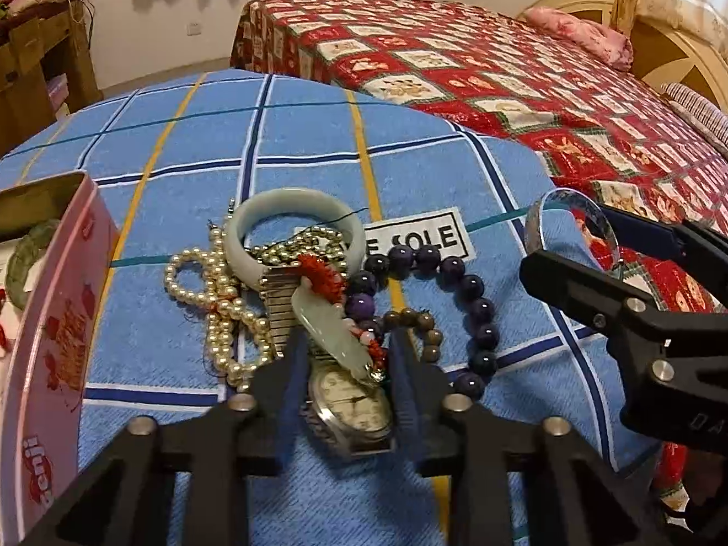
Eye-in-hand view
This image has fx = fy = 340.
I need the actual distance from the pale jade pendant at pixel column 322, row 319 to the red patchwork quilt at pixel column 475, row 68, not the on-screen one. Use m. The distance is about 0.486 metres.
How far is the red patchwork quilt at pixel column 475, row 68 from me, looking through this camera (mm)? The camera is 439 millimetres from the red patchwork quilt at pixel column 475, row 68.
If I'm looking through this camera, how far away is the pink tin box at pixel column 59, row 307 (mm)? It's 108 millimetres away.
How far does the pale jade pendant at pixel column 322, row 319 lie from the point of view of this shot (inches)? 4.8 inches.
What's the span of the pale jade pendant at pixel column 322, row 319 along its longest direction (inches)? About 1.8 inches, I think.
